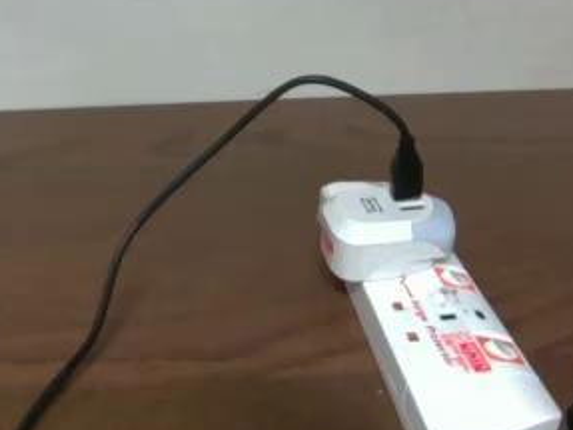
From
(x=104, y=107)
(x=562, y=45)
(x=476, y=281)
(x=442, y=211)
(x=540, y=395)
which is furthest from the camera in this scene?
(x=562, y=45)

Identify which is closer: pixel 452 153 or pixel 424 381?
pixel 424 381

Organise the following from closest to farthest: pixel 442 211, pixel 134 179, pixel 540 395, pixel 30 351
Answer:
pixel 540 395 < pixel 30 351 < pixel 442 211 < pixel 134 179

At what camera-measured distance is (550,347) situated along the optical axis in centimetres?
35.8

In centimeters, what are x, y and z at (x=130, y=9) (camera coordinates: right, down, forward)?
(-13.8, -18.2, 56.0)

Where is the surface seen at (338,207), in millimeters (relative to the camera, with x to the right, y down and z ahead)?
(28, -5, 359)

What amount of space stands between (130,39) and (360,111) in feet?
0.729

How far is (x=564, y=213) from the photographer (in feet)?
1.563

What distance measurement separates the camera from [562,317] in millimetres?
380

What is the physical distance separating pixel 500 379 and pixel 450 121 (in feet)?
1.143

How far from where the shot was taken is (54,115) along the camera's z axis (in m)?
0.585

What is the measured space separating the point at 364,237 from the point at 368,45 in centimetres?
32.2

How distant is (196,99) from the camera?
2.019ft

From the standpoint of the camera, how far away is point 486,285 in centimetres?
40.1

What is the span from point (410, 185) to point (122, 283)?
0.582ft

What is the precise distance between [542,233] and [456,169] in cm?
9.6

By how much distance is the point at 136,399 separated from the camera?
0.311 m

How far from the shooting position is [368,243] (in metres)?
0.347

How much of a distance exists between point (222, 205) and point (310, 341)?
0.147m

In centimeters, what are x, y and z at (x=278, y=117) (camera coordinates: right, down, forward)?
(-0.8, -9.0, 59.7)

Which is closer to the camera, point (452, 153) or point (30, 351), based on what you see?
point (30, 351)

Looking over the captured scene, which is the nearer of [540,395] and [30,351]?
[540,395]

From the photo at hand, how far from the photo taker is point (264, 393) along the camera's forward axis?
318mm
